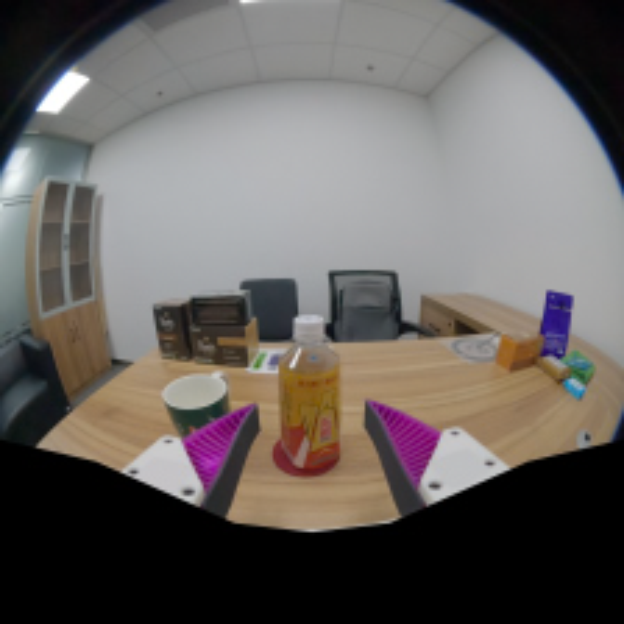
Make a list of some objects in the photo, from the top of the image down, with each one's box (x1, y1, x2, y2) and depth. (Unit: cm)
black office chair: [326, 270, 435, 343]; 127.1 cm
black office chair: [240, 279, 298, 343]; 145.2 cm
black box: [189, 290, 254, 326]; 51.3 cm
wooden cabinet: [421, 295, 490, 337]; 111.7 cm
black box: [153, 298, 192, 359]; 52.7 cm
plastic drink bottle: [279, 315, 340, 471]; 22.0 cm
black box: [189, 318, 259, 368]; 53.2 cm
green mug: [162, 370, 231, 437]; 30.1 cm
red round coaster: [273, 440, 337, 476]; 26.5 cm

